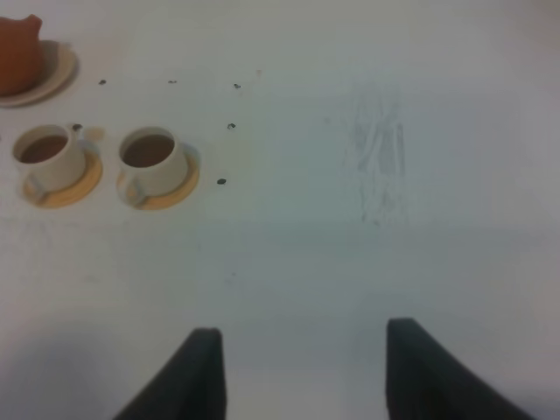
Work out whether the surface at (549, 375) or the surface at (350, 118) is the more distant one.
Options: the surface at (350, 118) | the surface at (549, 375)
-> the surface at (350, 118)
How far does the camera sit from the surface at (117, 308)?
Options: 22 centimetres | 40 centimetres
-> 40 centimetres
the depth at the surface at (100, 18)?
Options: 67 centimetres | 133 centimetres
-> 67 centimetres
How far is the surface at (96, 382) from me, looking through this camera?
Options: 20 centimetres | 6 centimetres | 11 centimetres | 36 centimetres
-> 11 centimetres
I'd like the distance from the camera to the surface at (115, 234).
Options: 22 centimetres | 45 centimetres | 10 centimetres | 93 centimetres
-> 45 centimetres
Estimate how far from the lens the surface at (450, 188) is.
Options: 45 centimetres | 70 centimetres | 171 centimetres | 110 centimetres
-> 45 centimetres
